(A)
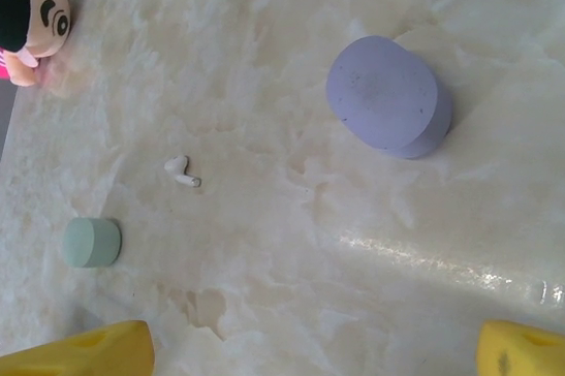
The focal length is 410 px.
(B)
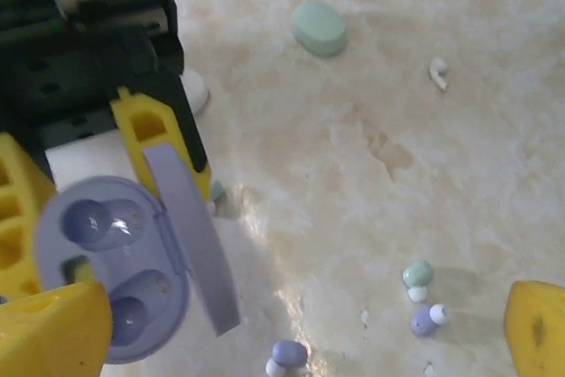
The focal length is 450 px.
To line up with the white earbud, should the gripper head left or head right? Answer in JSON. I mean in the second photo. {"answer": "right"}
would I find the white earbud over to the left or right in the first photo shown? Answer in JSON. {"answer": "left"}
